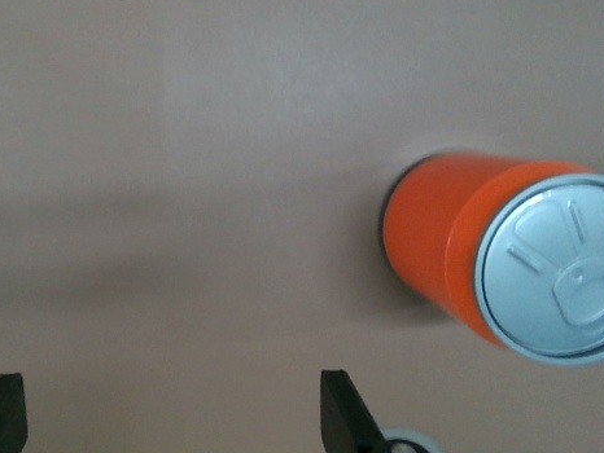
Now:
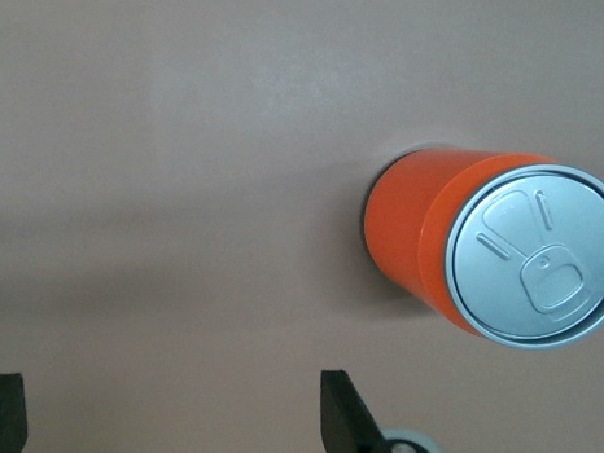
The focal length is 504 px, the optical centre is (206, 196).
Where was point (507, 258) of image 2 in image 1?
[539, 270]
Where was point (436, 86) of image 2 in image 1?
[457, 88]
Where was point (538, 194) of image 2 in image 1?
[572, 205]
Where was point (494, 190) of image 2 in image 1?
[526, 201]
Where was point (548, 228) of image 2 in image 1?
[582, 240]
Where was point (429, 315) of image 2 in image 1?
[449, 324]
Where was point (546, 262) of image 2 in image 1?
[579, 274]
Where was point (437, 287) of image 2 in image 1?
[464, 300]
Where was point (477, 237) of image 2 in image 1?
[508, 248]
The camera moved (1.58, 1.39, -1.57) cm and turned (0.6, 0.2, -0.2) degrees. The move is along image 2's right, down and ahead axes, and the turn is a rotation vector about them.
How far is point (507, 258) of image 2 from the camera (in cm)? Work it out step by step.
In image 1: (539, 270)
Lens distortion: small
Corrected for the turn = (539, 270) rotated by (-0.6, -0.2, 0.2) degrees = (537, 276)
Disparity in x = 537 - 507 = 30 px
Pixels from centre = 537 - 206 = 331 px
Depth = (focal length * move right - pixels from centre * move ahead) / disparity = (504 * 1.58 - 331 * (-1.57)) / 30 = (796.32 - (-519.67)) / 30 = 1315.99 / 30 = 43.9 cm
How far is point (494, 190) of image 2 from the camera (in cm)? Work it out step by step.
In image 1: (526, 201)
Lens distortion: small
Corrected for the turn = (526, 201) rotated by (-0.6, -0.2, 0.2) degrees = (524, 207)
Disparity in x = 524 - 494 = 30 px
Pixels from centre = 524 - 206 = 318 px
Depth = (focal length * move right - pixels from centre * move ahead) / disparity = (504 * 1.58 - 318 * (-1.57)) / 30 = (796.32 - (-499.26)) / 30 = 1295.58 / 30 = 43.2 cm
